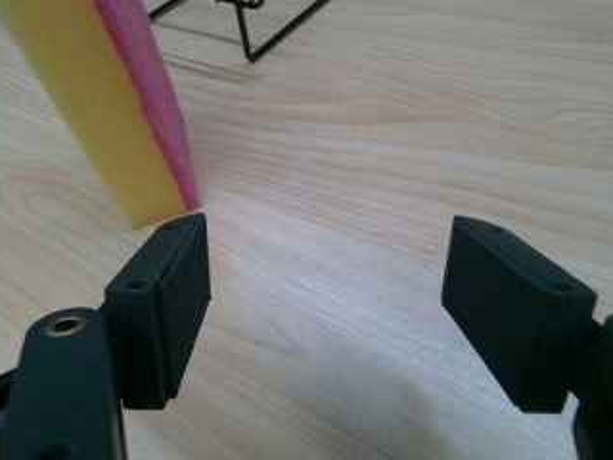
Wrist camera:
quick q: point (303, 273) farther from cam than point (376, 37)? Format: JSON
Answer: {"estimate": false}
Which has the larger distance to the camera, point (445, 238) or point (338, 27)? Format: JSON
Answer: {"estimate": "point (338, 27)"}
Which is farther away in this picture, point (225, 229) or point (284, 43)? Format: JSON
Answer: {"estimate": "point (284, 43)"}
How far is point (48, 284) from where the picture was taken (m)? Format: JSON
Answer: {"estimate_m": 0.161}
